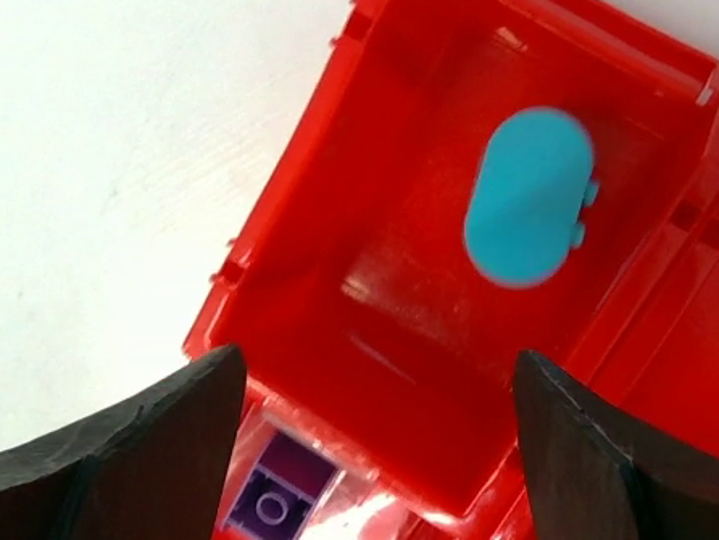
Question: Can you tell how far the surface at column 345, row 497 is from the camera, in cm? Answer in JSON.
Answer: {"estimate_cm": 29.6}

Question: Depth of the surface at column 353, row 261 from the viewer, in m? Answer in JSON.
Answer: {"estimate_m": 0.277}

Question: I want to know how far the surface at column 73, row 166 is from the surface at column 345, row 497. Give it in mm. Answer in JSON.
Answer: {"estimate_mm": 206}

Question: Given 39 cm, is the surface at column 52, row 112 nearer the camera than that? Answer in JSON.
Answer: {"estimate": true}

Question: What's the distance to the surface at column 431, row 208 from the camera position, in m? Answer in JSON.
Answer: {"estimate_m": 0.267}

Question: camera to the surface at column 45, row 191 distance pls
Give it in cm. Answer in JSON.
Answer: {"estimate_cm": 32.2}

